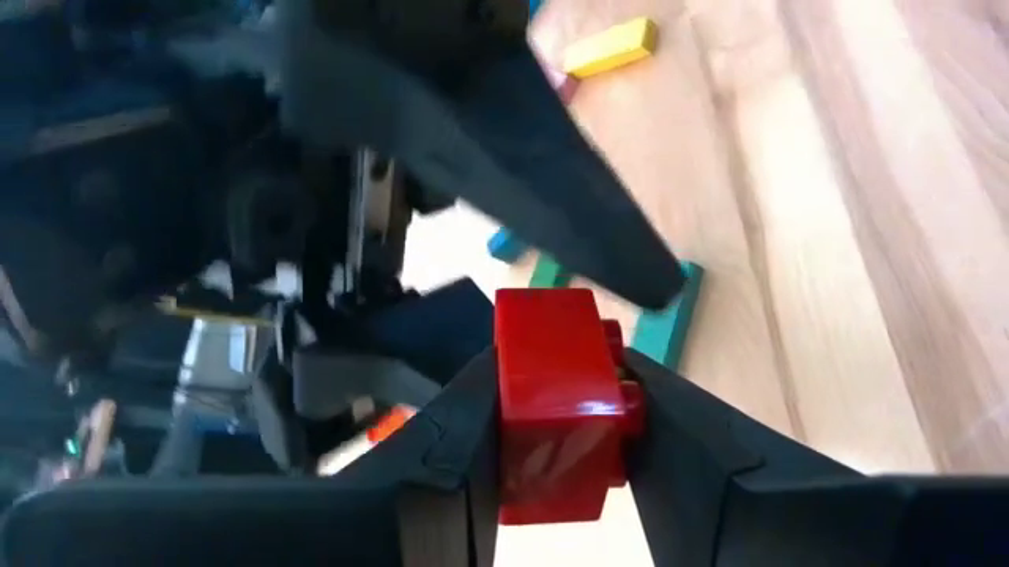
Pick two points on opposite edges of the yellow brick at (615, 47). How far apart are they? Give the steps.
Real span ≈ 7.6 cm
Edges: (563, 66), (657, 32)
Apparent span = sqrt((657 - 563)^2 + (66 - 32)^2) = 100 px
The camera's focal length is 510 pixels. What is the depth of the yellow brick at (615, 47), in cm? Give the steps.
Distance from the camera = focal length * real span / apparent span = 510 * 7.6 / 100 = 38.8 cm
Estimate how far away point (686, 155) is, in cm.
31.3
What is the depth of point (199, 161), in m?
0.123
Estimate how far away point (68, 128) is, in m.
0.102
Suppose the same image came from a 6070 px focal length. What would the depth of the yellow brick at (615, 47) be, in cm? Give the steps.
Distance from the camera = focal length * real span / apparent span = 6070 * 7.6 / 100 = 461.3 cm
